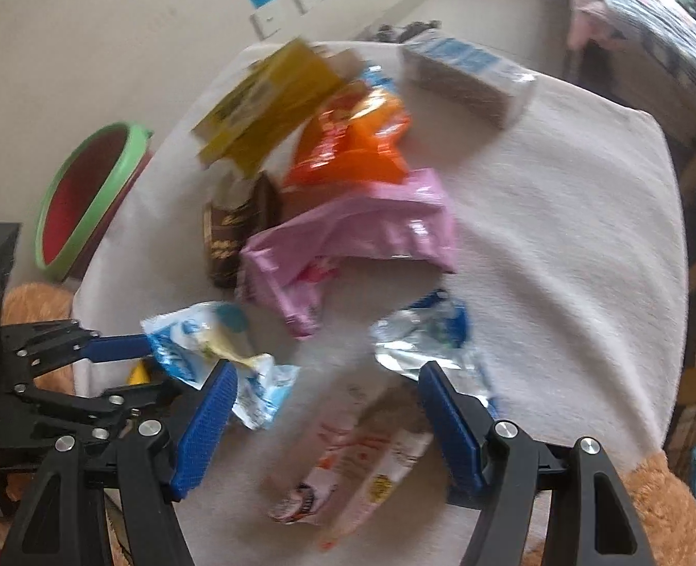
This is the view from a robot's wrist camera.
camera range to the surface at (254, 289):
167 mm
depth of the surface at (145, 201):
272 mm
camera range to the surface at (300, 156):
197 mm
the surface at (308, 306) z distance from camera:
176 mm
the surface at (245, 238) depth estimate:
204 mm
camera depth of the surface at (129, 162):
273 mm
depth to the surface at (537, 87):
218 mm
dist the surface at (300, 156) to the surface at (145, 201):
194 mm
